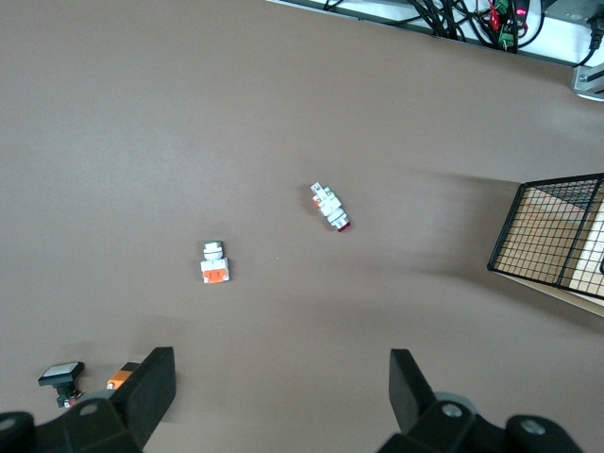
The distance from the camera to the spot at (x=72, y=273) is 22.1 inches.
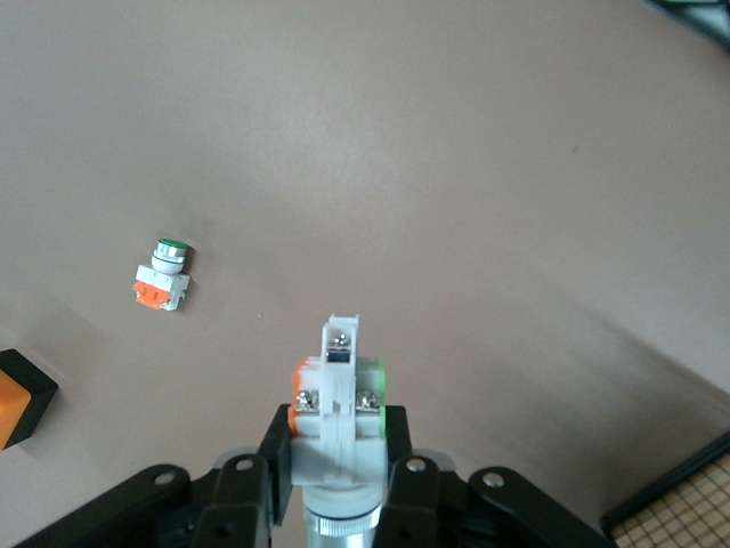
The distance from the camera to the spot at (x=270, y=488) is 4.8 inches.
